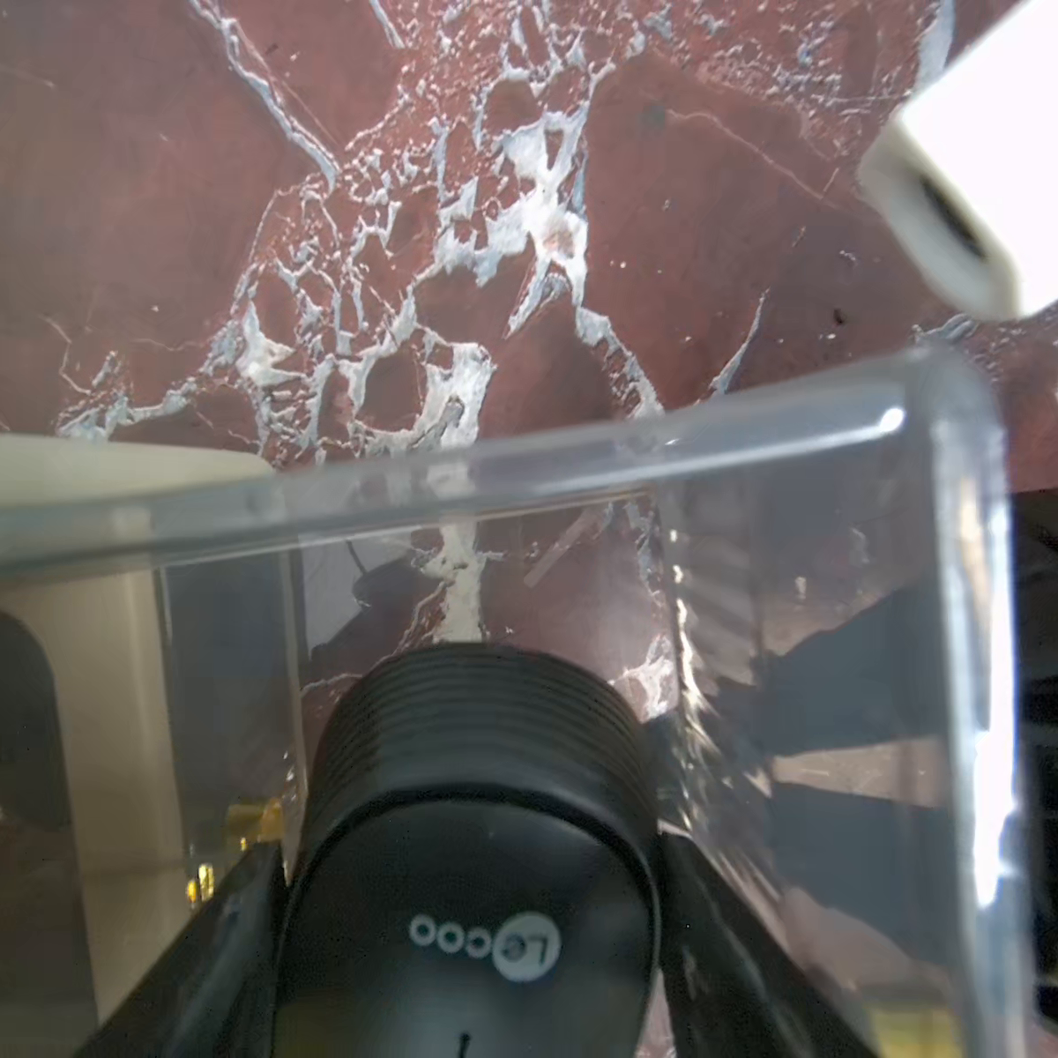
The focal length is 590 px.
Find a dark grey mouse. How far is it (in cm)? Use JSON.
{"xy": [479, 825], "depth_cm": 7.5}
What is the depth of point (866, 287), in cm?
17.8
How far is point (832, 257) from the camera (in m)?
0.178
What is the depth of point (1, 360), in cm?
20.0
